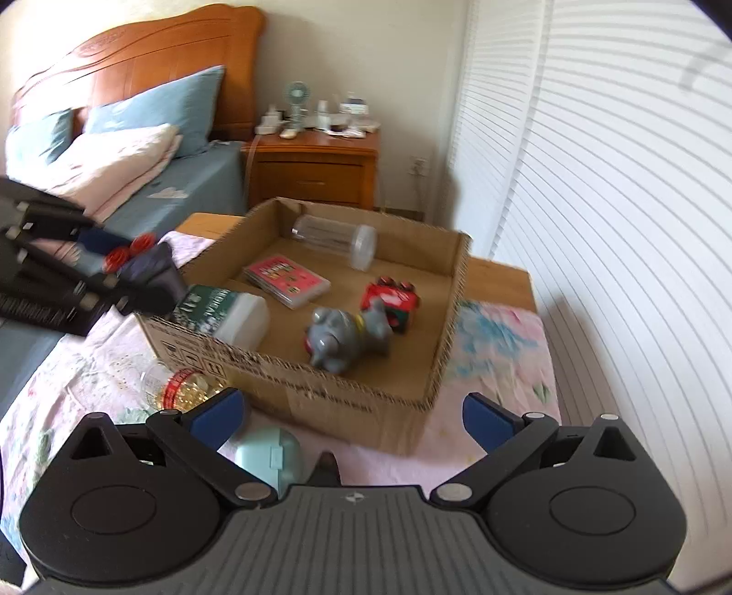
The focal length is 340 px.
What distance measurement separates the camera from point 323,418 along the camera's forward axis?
9.41 inches

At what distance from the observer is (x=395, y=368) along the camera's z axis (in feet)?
0.962

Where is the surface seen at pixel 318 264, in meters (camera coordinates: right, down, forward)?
(-0.044, -0.060, 0.411)

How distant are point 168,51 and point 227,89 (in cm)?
38.4

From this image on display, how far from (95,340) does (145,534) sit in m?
0.388

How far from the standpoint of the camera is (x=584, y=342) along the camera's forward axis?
16.24 inches

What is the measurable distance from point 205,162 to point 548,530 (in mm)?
1220

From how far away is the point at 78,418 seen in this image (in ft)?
0.796

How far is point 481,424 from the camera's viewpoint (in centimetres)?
11.4

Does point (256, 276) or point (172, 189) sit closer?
point (256, 276)

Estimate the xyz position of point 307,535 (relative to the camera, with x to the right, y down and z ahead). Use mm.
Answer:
(-7, 35, 46)

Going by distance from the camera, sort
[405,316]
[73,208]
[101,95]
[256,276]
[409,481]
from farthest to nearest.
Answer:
[101,95]
[256,276]
[405,316]
[409,481]
[73,208]

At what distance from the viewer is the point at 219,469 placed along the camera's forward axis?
0.204 feet

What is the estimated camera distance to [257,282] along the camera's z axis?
363mm

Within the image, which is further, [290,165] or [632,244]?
[290,165]

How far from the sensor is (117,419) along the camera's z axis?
0.252 meters

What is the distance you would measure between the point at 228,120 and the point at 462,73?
0.974 m

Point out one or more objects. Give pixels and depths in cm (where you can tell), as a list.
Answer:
- grey toy animal [343,337]: 27.2 cm
- floral cloth [499,339]: 34.6 cm
- red toy car [391,298]: 31.6 cm
- wooden nightstand [316,170]: 110.2 cm
- clear jar [336,238]
- pink card case [286,279]: 36.0 cm
